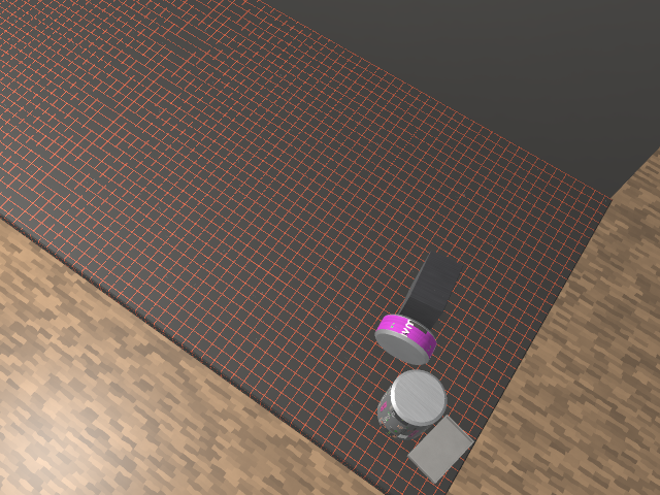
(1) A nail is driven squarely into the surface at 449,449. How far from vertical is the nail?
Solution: 0°
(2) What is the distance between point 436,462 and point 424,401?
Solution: 13 centimeters
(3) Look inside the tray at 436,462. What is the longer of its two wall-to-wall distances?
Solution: 8 centimeters
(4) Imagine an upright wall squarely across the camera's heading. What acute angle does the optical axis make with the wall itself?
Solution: 26°
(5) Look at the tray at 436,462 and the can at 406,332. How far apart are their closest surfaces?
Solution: 8 centimeters
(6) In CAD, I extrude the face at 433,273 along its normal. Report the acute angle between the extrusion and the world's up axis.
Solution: 0°
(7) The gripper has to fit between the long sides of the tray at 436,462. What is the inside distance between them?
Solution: 5 centimeters
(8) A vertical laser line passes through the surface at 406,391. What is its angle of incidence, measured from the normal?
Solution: 0°
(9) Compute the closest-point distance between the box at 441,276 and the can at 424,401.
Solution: 8 centimeters
